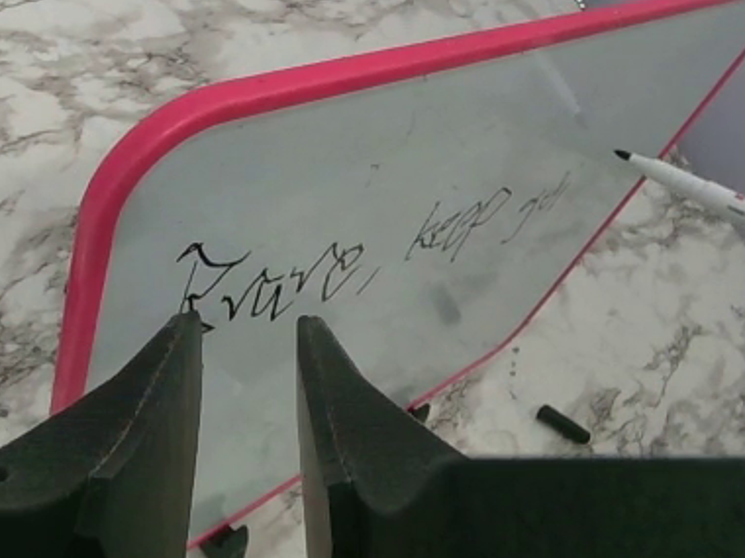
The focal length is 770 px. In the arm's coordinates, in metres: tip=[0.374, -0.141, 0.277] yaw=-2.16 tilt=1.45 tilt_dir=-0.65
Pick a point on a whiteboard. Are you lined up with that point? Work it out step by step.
Whiteboard: at (404, 196)
Spot straight below the gripper: (17, 554)
Error right in the image ≈ 0.060 m
Error up in the image ≈ 0.067 m
Image right, in the arm's axes = (cos(yaw), sin(yaw)) = (cos(-2.16), sin(-2.16)) = (-0.556, -0.831)
Image up, in the arm's axes = (-sin(yaw), cos(yaw)) = (0.831, -0.556)
Move = error right · image right + error up · image up = 0.060 · (-0.556, -0.831) + 0.067 · (0.831, -0.556) = (0.022, -0.087) m
Target = tip + move = (0.374, -0.141) + (0.022, -0.087) = (0.396, -0.228) m
Length of the move = √(0.022² + (-0.087)²) = 0.090 m
Lined up (within 0.02 m)? 0.090 ≥ 0.02, so no
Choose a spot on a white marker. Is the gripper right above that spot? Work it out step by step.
White marker: at (714, 196)
Spot straight below the gripper: (17, 554)
Error right in the image ≈ 0.195 m
Error up in the image ≈ 0.102 m
Image right, in the arm's axes = (cos(yaw), sin(yaw)) = (cos(-2.16), sin(-2.16)) = (-0.556, -0.831)
Image up, in the arm's axes = (-sin(yaw), cos(yaw)) = (0.831, -0.556)
Move = error right · image right + error up · image up = 0.195 · (-0.556, -0.831) + 0.102 · (0.831, -0.556) = (-0.024, -0.219) m
Target = tip + move = (0.374, -0.141) + (-0.024, -0.219) = (0.350, -0.360) m
Length of the move = √((-0.024)² + (-0.219)²) = 0.220 m
Lined up (within 0.02 m)? 0.220 ≥ 0.02, so no
